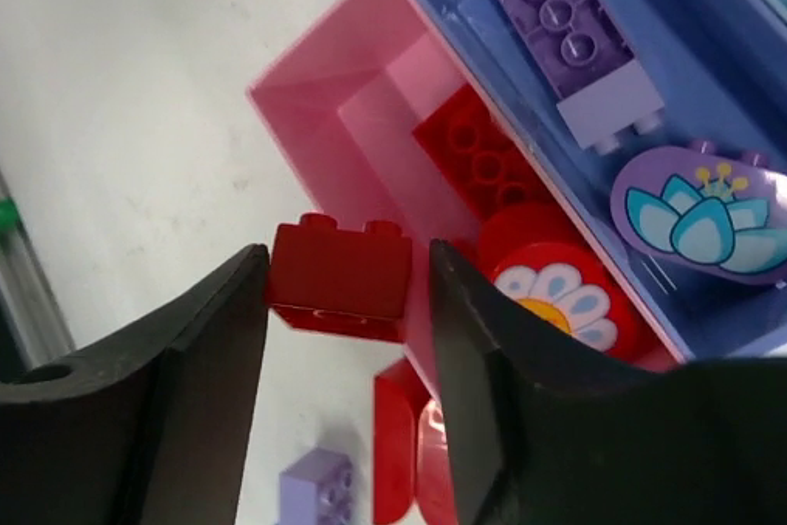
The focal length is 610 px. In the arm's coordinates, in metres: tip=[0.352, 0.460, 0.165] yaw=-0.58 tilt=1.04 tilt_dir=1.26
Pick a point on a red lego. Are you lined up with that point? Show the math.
Red lego: pixel (338, 281)
Spot straight below the gripper: (348, 255)
Error right in the image ≈ 0.003 m
Error up in the image ≈ -0.005 m
Image right, in the arm's axes = (cos(yaw), sin(yaw)) = (cos(-0.58), sin(-0.58)) = (0.836, -0.548)
Image up, in the arm's axes = (-sin(yaw), cos(yaw)) = (0.548, 0.836)
Move = error right · image right + error up · image up = 0.003 · (0.836, -0.548) + (-0.005) · (0.548, 0.836) = (0.000, -0.006) m
New position = tip + move = (0.352, 0.460) + (0.000, -0.006) = (0.352, 0.454) m
Distance to move = √(0.000² + (-0.006)²) = 0.006 m
Lined up (within 0.02 m)? 0.006 < 0.02, so yes
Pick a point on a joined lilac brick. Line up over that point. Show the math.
Joined lilac brick: pixel (316, 482)
Spot straight below the gripper: (348, 255)
Error right in the image ≈ -0.073 m
Error up in the image ≈ -0.102 m
Image right, in the arm's axes = (cos(yaw), sin(yaw)) = (cos(-0.58), sin(-0.58)) = (0.836, -0.548)
Image up, in the arm's axes = (-sin(yaw), cos(yaw)) = (0.548, 0.836)
Move = error right · image right + error up · image up = -0.073 · (0.836, -0.548) + (-0.102) · (0.548, 0.836) = (-0.117, -0.045) m
New position = tip + move = (0.352, 0.460) + (-0.117, -0.045) = (0.235, 0.415) m
Distance to move = √((-0.117)² + (-0.045)²) = 0.125 m
Lined up already (within 0.02 m)? 0.125 ≥ 0.02, so no
